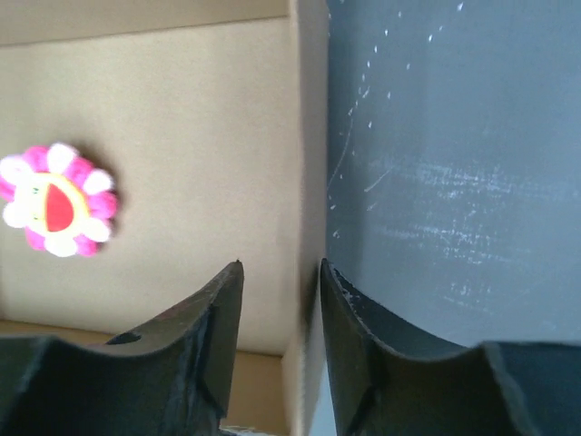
### With pixel x increasing to the right, is the flower toy's x-coordinate minus the image centre's x positive or negative?
negative

### Measuring the gap starting at the flower toy and ending at the gripper, which direction would the ruler point, from the camera's view, right or left?
right

